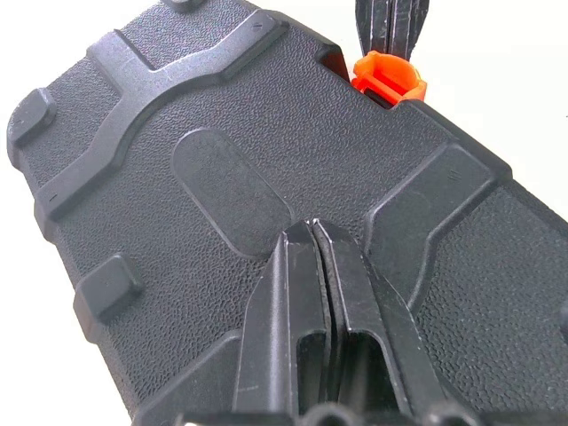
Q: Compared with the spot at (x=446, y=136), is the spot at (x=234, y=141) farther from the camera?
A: yes
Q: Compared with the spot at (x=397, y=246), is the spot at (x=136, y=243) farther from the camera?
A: yes
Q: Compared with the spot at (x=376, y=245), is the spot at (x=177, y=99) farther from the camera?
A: yes
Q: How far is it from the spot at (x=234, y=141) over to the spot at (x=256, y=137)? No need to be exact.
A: around 1cm
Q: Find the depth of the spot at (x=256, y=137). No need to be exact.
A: around 13cm
